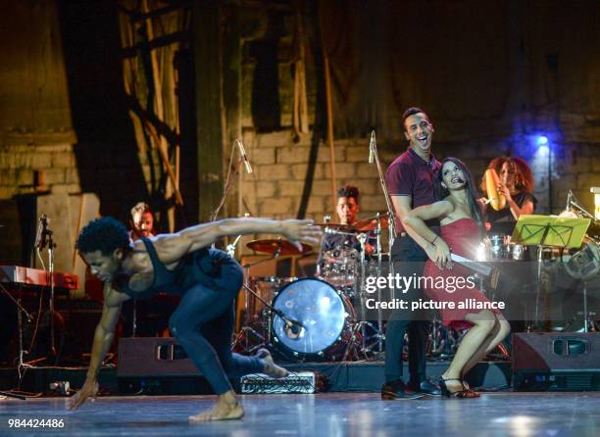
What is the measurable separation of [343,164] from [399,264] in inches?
211

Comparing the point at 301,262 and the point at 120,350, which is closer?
the point at 120,350

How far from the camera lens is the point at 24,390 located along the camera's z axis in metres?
8.75

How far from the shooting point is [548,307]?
30.5 ft

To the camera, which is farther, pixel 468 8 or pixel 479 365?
pixel 468 8

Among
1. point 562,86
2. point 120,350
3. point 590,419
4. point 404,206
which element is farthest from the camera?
point 562,86

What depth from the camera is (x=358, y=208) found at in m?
11.7

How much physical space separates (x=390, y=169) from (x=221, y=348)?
77.2 inches

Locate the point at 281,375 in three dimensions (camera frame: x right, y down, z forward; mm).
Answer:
(-119, 1034, 6090)

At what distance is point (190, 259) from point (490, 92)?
24.0 feet

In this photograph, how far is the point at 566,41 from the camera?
37.9 ft

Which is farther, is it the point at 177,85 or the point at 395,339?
the point at 177,85

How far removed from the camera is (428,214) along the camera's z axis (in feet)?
21.0

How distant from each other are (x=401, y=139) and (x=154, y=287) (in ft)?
23.2

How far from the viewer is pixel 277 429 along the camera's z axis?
4.58m

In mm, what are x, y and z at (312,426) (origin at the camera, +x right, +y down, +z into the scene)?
(63, 1066, 4742)

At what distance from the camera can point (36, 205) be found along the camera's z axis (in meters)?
12.2

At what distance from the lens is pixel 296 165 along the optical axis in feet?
39.5

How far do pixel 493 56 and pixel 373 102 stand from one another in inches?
63.6

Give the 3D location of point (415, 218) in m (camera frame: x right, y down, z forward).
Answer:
(0.79, 0.00, 6.36)

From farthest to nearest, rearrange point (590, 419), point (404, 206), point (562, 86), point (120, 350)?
1. point (562, 86)
2. point (120, 350)
3. point (404, 206)
4. point (590, 419)

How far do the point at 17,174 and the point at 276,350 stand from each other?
5.44 meters

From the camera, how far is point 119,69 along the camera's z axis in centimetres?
1258
